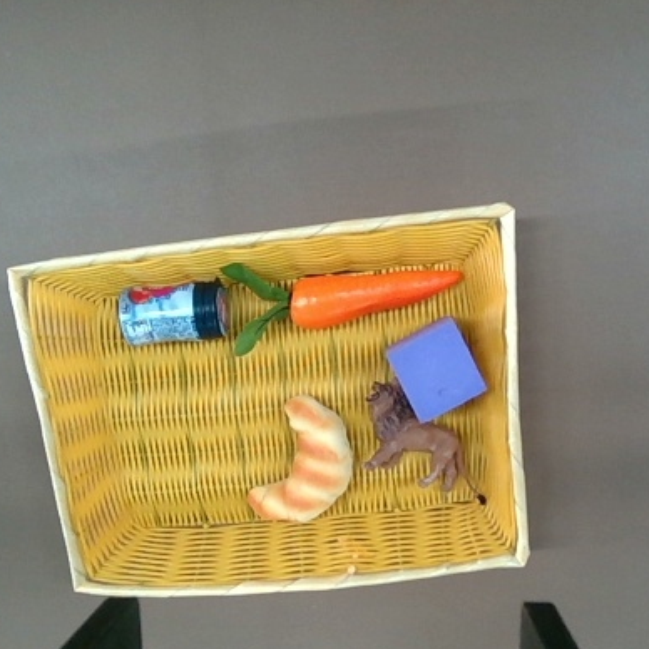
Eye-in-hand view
> How wide does the yellow basket at pixel 159,432 measure?
384 millimeters
